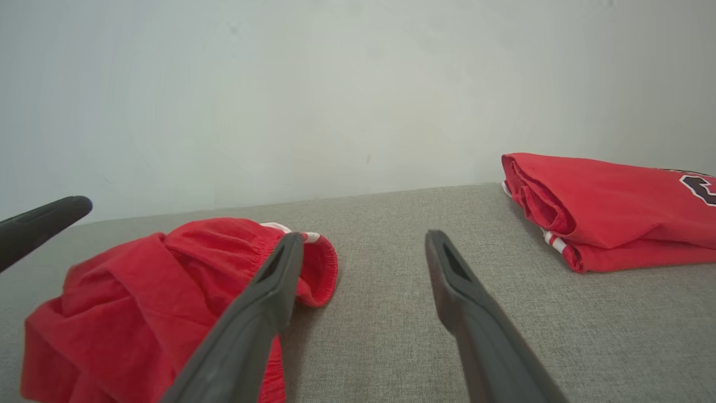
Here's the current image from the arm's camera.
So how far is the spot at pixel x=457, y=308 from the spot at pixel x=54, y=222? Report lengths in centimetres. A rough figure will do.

Around 20 centimetres.

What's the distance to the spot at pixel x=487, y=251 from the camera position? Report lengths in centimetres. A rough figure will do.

Around 26 centimetres.

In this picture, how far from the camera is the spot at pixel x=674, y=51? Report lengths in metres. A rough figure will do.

Around 0.40 metres.

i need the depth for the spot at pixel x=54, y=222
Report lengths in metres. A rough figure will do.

Around 0.16 metres.

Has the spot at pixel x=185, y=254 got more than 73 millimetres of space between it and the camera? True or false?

True.

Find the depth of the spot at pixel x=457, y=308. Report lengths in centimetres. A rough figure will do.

Around 8 centimetres.

